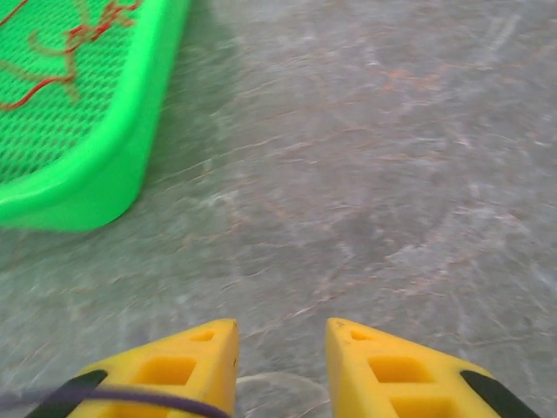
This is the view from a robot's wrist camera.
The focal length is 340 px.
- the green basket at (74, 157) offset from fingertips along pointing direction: 0.057 metres
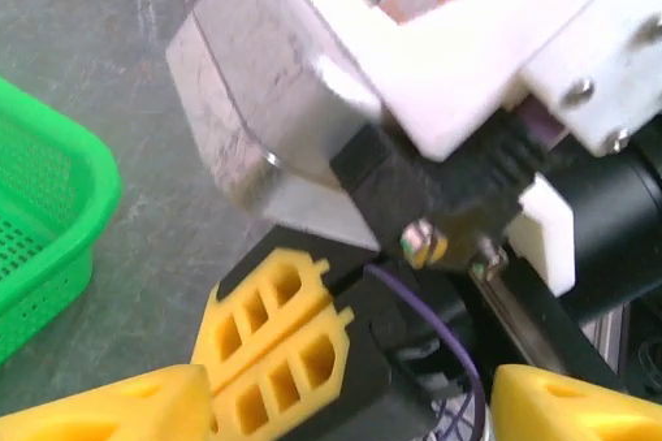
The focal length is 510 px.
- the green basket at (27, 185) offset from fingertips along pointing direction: 0.260 metres
